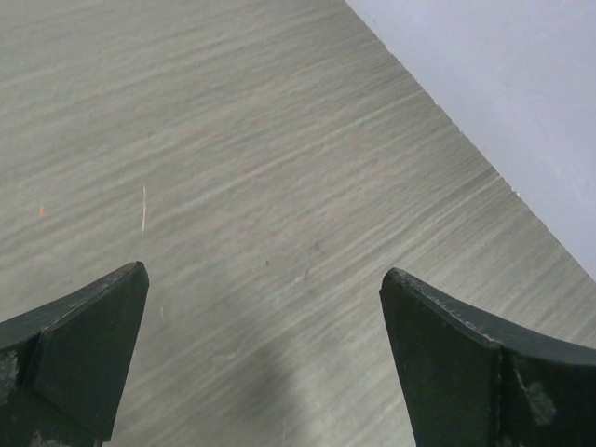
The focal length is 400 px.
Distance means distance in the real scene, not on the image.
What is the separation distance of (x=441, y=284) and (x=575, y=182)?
5.28 inches

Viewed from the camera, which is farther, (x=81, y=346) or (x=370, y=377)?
(x=370, y=377)

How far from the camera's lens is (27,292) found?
0.191m

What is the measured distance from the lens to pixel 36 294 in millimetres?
192

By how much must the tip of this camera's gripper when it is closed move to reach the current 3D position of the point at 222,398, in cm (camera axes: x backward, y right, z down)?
(-4.6, -2.4, 6.6)

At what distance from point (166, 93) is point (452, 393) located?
24.6cm

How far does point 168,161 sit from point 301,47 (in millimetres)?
149

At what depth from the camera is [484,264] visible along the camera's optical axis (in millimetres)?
271

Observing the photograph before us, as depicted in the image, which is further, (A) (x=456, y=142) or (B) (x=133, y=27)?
(A) (x=456, y=142)

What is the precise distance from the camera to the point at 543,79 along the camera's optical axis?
28.6 centimetres

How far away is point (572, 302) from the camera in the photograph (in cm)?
27.6

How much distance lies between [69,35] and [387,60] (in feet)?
0.792

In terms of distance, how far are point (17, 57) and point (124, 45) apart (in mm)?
68

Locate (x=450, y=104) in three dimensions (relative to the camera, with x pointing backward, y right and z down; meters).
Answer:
(-0.330, 0.121, -0.094)

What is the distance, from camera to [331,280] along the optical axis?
237 mm

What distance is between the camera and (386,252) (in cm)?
25.6

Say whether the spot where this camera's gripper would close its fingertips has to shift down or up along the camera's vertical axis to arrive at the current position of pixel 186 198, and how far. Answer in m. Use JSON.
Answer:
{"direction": "up", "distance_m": 0.035}

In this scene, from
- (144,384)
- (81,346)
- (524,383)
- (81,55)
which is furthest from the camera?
(81,55)

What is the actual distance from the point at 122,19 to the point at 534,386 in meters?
0.325

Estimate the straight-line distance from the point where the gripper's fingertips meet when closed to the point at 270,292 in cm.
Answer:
7.8

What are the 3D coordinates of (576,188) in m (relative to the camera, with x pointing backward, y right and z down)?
(-0.298, 0.197, -0.025)

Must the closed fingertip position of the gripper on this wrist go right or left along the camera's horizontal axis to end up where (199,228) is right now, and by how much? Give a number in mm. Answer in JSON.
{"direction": "left", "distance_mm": 43}

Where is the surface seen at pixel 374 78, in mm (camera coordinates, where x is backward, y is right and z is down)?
(-324, 60, -114)

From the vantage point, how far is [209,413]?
190 millimetres

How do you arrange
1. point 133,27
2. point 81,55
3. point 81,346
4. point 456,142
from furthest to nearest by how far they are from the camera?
point 456,142 > point 133,27 > point 81,55 > point 81,346

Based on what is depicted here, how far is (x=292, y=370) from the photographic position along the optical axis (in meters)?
0.209

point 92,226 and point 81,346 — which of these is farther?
point 92,226
